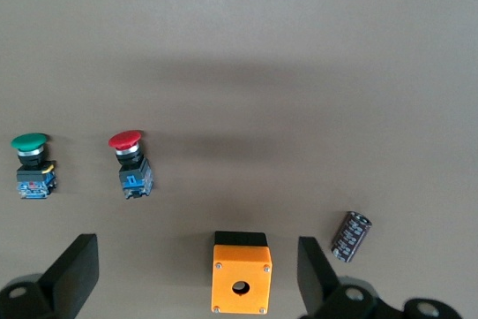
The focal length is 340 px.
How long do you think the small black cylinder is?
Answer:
Looks like 6.5 cm.
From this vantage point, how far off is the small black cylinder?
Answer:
45.0 cm from the camera.
